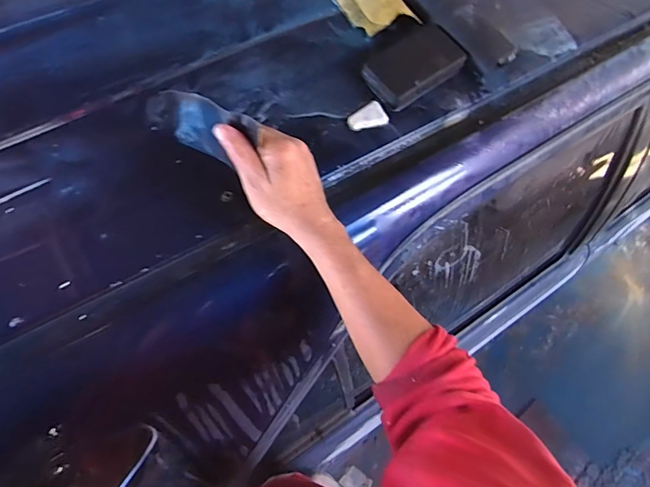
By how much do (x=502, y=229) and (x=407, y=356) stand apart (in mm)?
442

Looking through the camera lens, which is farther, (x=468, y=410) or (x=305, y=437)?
(x=305, y=437)

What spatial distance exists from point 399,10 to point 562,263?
88.4 cm

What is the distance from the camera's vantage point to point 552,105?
0.607 metres

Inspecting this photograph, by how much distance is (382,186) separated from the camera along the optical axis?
53.2cm

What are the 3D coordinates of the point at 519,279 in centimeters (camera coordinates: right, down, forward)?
(48.8, 9.2, 102.8)

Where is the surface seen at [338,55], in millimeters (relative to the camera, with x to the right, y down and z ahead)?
(19, -258, 561)

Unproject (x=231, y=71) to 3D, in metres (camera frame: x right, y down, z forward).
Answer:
(-0.121, -0.224, 0.533)

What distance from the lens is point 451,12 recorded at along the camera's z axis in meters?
0.590

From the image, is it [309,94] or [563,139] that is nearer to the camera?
[309,94]

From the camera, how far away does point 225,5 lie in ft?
1.905

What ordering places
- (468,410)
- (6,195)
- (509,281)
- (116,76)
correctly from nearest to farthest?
(468,410), (6,195), (116,76), (509,281)

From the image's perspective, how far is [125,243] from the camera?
17.25 inches

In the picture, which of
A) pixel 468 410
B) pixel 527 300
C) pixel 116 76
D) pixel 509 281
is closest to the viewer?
pixel 468 410

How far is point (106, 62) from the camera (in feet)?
1.749

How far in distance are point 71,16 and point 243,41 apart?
22.8cm

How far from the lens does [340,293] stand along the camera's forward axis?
400mm

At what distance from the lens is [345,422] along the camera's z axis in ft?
2.833

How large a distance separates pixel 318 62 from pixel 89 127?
29.9 cm

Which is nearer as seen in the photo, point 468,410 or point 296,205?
point 468,410

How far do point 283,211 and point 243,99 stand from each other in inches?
8.40

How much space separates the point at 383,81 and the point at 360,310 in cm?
32.5

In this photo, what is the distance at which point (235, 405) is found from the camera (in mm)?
513
